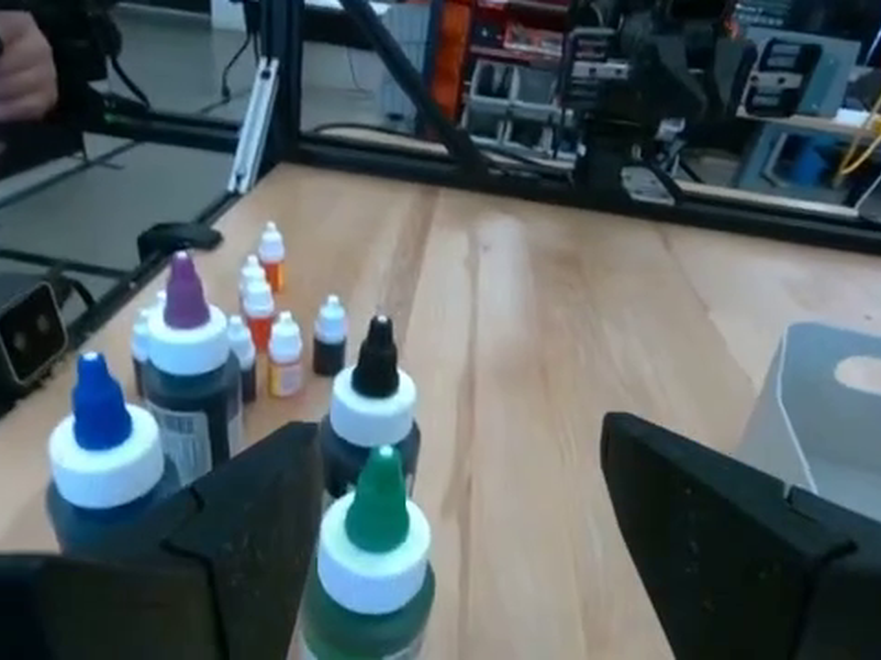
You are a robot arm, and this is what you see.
offset from gripper axis to the green-capped bottle at pixel (x=371, y=538) (cm; positive means right and up): [-1.9, -3.6]
forward distance from the fingertips along the gripper's pointing direction to the green-capped bottle at pixel (x=371, y=538) (cm): 1.5
